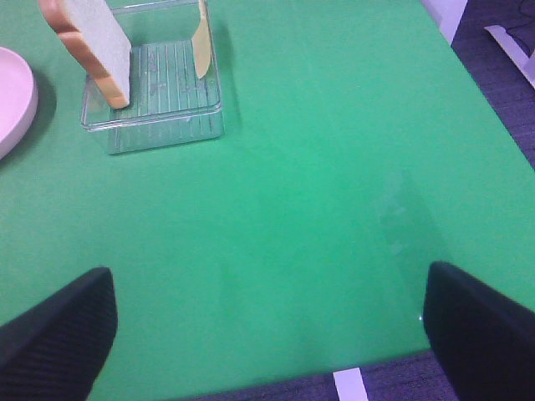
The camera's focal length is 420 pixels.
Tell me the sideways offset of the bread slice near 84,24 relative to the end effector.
It's 16.3 cm to the left.
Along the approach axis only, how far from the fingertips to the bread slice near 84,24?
Approximately 32.1 cm.
